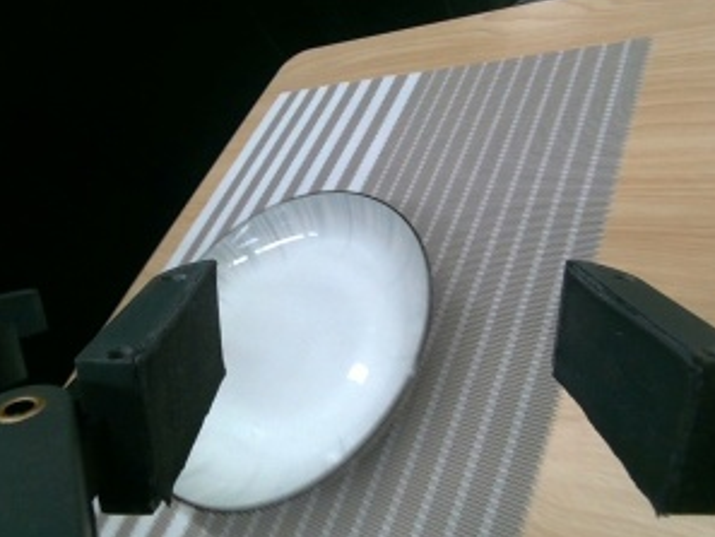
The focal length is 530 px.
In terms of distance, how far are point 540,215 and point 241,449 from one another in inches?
7.46

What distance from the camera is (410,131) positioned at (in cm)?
35.5

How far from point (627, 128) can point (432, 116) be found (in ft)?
0.408

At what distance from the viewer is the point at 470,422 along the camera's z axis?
222 mm

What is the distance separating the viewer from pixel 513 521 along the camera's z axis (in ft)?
0.634

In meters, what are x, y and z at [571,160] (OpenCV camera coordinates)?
(0.113, -0.057, 0.277)

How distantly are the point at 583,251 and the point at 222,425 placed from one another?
0.202 meters

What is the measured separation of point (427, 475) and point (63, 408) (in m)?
0.180

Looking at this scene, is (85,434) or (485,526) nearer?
(85,434)

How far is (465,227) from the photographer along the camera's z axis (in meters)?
0.284

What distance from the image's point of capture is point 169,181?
0.904 metres

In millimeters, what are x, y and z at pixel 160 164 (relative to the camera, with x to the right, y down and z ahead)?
(-340, -179, 890)

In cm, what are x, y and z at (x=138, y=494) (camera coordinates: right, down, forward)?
(-3.0, 3.1, 7.1)

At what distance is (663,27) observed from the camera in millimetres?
301

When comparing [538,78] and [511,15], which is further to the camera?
[511,15]

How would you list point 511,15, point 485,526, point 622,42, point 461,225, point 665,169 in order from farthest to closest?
point 511,15, point 622,42, point 461,225, point 665,169, point 485,526

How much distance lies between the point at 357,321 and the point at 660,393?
20.5 cm

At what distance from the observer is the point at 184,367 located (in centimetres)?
8.0

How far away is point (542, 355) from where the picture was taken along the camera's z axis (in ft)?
0.735

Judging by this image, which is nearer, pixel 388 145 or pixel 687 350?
pixel 687 350

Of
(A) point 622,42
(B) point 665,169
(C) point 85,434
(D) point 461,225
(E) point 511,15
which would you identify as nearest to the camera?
(C) point 85,434

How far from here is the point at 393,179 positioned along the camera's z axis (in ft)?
1.094

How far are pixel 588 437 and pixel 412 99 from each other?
0.852 feet
